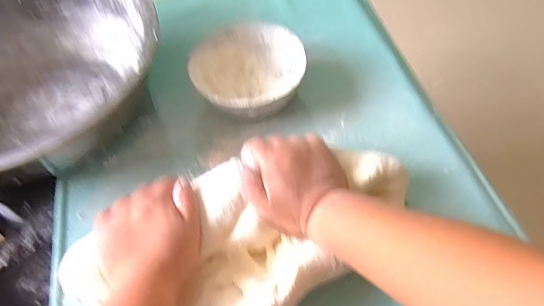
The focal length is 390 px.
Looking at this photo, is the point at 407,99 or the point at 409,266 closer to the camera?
the point at 409,266

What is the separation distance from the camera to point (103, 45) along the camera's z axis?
1.945ft

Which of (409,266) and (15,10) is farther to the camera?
(15,10)

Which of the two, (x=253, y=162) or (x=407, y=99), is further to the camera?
(x=407, y=99)

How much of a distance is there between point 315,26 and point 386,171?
0.307 m

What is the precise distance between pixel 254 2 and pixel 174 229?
43.6 cm

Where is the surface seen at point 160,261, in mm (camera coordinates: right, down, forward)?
(-92, 90, 326)

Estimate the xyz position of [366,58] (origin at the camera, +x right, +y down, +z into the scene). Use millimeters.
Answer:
(132, -131, 550)

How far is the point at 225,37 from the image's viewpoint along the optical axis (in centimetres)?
54.2

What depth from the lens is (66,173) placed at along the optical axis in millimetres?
482

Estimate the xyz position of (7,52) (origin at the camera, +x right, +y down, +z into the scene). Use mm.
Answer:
(-398, -151, 593)

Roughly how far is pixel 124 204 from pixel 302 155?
177 mm

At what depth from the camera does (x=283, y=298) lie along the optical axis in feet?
1.080

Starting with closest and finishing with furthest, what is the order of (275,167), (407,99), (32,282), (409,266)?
1. (409,266)
2. (275,167)
3. (32,282)
4. (407,99)

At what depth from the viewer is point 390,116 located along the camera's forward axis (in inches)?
19.65

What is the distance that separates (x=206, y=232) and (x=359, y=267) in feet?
0.463

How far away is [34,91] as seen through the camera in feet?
1.856

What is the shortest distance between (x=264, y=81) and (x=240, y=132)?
0.292 feet

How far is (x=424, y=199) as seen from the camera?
0.430 meters

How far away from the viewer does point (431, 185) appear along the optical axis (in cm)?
44.2

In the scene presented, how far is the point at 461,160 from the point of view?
0.467 m

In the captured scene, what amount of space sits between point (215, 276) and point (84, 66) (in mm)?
399

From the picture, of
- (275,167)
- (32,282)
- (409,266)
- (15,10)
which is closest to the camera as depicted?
(409,266)
